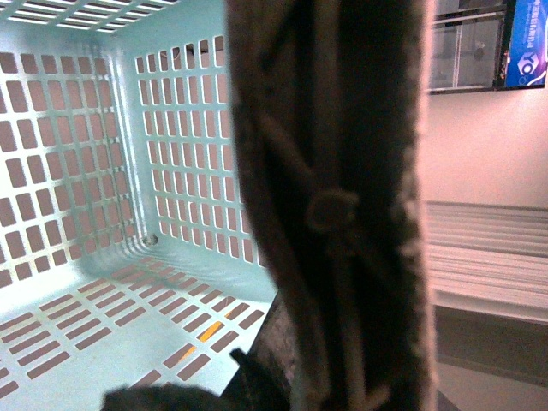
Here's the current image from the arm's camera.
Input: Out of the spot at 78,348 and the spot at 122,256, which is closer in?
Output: spot at 78,348
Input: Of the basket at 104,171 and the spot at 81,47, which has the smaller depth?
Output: spot at 81,47
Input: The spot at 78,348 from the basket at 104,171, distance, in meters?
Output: 0.153
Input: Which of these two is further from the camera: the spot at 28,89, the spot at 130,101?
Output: spot at 130,101
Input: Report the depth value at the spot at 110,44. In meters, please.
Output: 0.286
